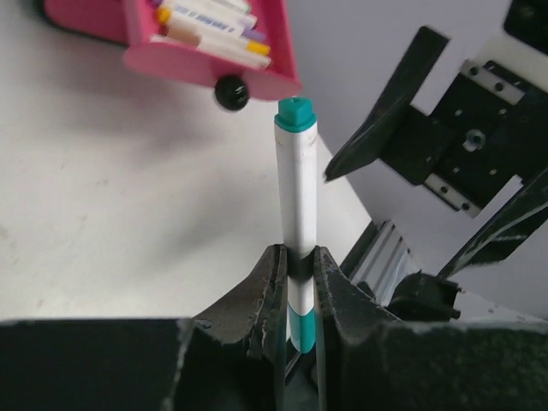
distance from camera to the point at (405, 84) (centimeters): 25.0
deeper object, the point at (394, 67) vs the point at (404, 122): point at (394, 67)
Euclidean the point at (394, 67)–the point at (444, 300) (centimeters): 41.4
the point at (354, 371) range from camera (centimeters): 4.5
farther object (the point at (88, 185) | the point at (444, 300)): point at (444, 300)
distance camera to the point at (1, 113) (centimeters): 30.3
